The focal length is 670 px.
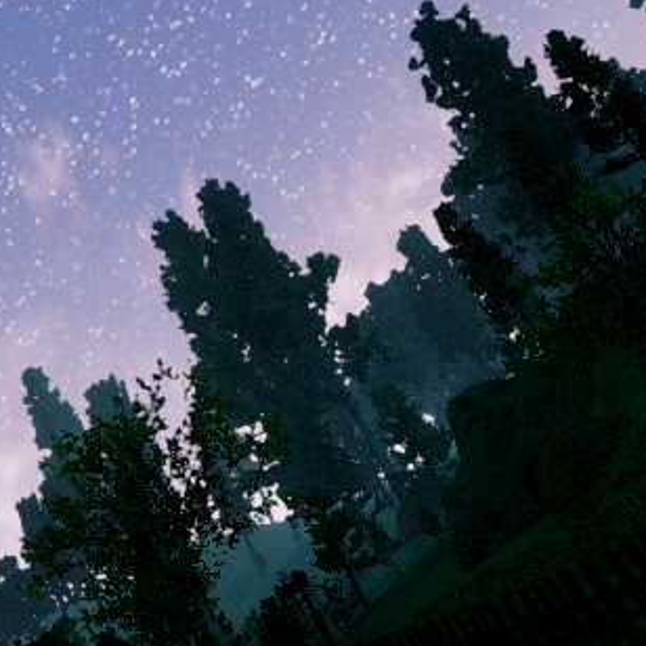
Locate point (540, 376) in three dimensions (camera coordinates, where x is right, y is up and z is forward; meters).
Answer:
(16.57, -4.53, 54.50)

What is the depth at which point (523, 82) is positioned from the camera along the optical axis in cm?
7713

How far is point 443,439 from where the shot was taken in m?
80.4

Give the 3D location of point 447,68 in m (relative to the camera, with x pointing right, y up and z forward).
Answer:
(13.25, 27.48, 80.20)

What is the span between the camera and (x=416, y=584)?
52426mm

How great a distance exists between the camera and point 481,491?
43.2 meters

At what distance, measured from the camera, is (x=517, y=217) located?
75.5 metres

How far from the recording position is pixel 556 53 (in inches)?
2094

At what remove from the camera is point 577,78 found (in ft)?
170

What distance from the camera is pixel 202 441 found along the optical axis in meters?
33.4

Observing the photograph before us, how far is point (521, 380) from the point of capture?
5594 cm

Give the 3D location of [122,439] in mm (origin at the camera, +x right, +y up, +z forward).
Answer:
(-8855, -5224, 28437)
